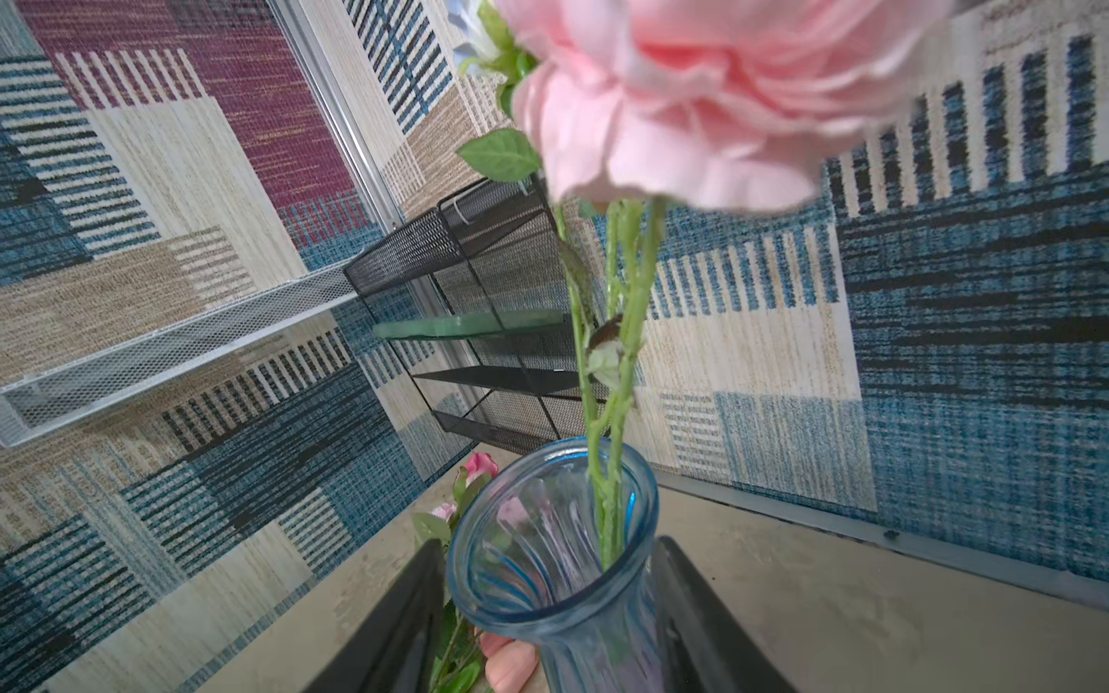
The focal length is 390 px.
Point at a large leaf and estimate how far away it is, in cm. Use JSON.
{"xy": [498, 155], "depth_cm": 22.9}
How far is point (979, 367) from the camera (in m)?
0.27
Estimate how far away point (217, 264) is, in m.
0.57
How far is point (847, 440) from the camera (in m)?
0.35
